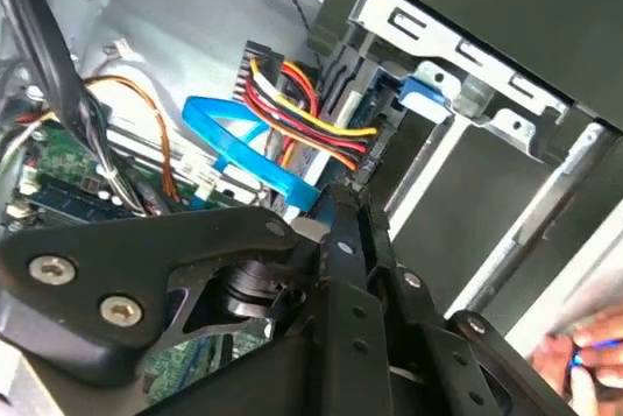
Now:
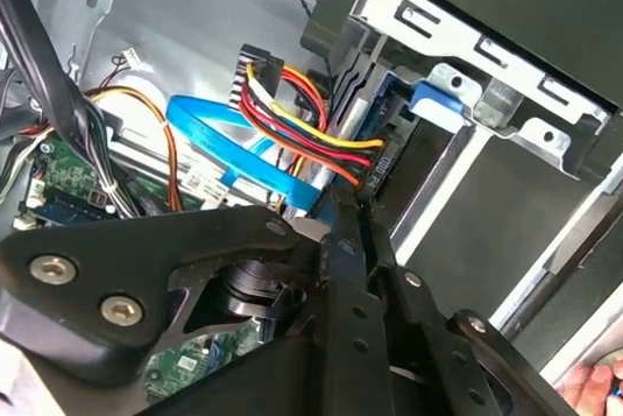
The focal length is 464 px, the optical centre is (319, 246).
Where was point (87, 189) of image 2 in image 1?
[80, 175]
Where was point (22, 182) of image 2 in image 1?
[13, 169]
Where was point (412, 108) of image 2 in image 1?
[402, 101]
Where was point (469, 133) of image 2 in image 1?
[450, 122]
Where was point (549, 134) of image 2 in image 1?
[517, 123]
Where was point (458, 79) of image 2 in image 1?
[440, 75]
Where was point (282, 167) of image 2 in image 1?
[271, 155]
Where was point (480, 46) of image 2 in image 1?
[460, 47]
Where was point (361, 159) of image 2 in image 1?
[357, 145]
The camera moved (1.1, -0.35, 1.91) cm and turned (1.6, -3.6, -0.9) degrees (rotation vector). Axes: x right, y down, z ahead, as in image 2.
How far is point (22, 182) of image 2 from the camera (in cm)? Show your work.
In image 1: (13, 169)
Lens distortion: small
Without the rotation = (13, 169) rotated by (-1.6, 3.6, 0.9) degrees = (55, 181)
Parallax in x = 55 - 22 = 33 px
Pixels from centre = 55 - 319 = -264 px
Depth = (focal length * move right - pixels from centre * move ahead) / parallax = (464 * 1.1 - (-264) * 1.91) / 33 = (510.4 - (-504.24)) / 33 = 1014.64 / 33 = 30.7 cm
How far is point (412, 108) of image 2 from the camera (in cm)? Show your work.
In image 1: (402, 101)
Lens distortion: small
Without the rotation = (402, 101) rotated by (-1.6, 3.6, 0.9) degrees = (434, 115)
Parallax in x = 434 - 412 = 22 px
Pixels from centre = 434 - 319 = 115 px
Depth = (focal length * move right - pixels from centre * move ahead) / parallax = (464 * 1.1 - 115 * 1.91) / 22 = (510.4 - 219.65) / 22 = 290.75 / 22 = 13.2 cm
